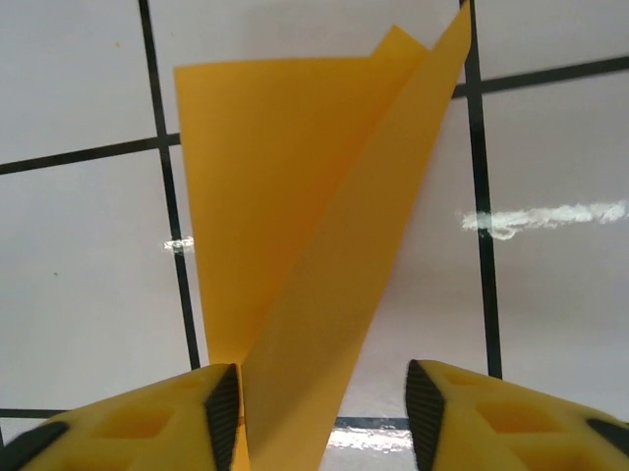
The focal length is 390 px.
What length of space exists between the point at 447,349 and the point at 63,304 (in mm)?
142

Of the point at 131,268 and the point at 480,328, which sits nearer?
the point at 480,328

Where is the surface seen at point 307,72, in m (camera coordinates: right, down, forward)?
(-0.002, -0.051, 0.117)

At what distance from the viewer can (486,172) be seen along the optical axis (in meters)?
0.110

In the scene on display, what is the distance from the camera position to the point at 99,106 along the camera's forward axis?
13.6cm

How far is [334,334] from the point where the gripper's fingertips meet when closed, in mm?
25

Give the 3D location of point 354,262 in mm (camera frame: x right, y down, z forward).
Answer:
(12, 7, 115)

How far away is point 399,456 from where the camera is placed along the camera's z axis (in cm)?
12.6

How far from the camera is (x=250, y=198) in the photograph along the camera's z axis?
12.6 centimetres

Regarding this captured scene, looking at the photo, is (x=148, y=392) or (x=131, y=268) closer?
(x=148, y=392)

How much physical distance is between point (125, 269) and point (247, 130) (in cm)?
6.9

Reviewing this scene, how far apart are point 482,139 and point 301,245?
0.061m

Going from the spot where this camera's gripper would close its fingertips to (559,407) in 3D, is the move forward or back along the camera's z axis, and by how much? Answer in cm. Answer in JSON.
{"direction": "back", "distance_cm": 2.7}

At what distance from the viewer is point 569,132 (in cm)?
10.4

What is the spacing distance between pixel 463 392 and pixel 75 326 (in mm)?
144

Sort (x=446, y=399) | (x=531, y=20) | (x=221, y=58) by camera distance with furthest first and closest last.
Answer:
(x=221, y=58) → (x=531, y=20) → (x=446, y=399)

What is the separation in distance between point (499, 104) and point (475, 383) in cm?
7.6

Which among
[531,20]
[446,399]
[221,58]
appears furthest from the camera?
[221,58]

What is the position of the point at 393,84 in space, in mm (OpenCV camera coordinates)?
(23, -45, 112)

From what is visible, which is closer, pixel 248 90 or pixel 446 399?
pixel 446 399

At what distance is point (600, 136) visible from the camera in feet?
0.336

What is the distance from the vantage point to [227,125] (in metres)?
0.125

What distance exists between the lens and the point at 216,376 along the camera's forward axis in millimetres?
81

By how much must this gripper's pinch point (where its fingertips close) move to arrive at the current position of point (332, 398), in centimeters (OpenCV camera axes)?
(0.4, 1.7, 3.1)

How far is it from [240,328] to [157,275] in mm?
36

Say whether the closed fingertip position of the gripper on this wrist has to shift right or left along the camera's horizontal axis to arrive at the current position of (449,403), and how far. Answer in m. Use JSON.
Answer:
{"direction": "right", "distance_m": 0.022}

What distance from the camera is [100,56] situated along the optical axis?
134 mm
